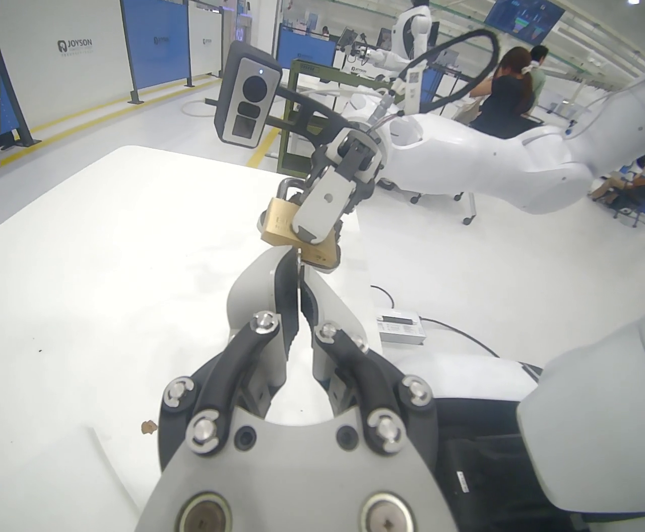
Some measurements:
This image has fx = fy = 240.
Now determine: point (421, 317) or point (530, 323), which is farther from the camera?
Point (530, 323)
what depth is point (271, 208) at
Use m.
~0.138 m
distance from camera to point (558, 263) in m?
~1.967 m
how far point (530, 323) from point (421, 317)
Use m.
~0.824 m
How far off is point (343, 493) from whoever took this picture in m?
~0.048 m
